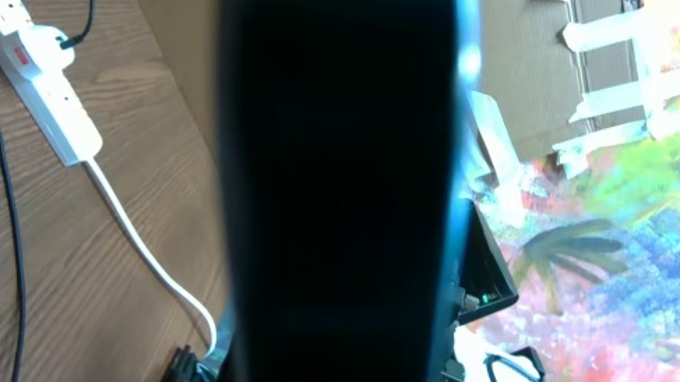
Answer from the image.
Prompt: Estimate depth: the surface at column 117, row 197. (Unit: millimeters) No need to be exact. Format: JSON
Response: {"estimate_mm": 599}

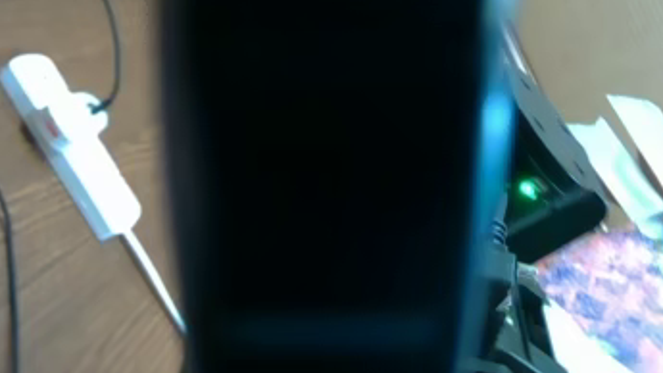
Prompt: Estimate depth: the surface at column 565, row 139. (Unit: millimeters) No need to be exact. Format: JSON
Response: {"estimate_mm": 247}

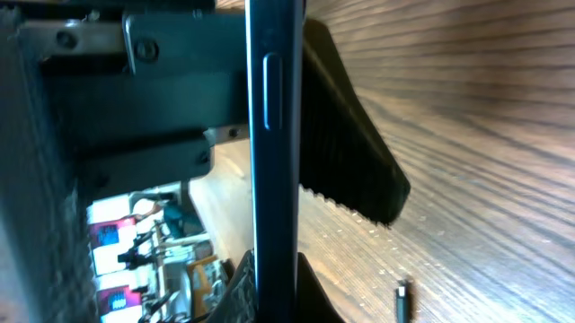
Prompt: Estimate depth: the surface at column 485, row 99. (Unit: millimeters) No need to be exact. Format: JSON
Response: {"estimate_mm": 135}

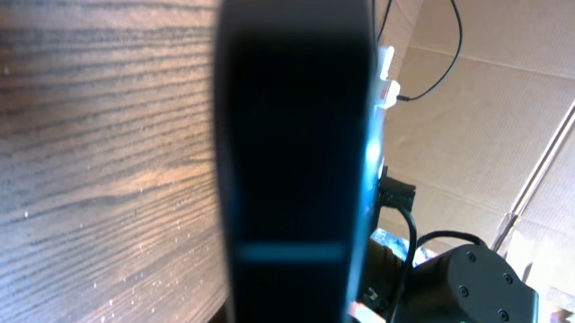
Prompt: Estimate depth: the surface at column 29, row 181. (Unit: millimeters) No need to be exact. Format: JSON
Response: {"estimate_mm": 117}

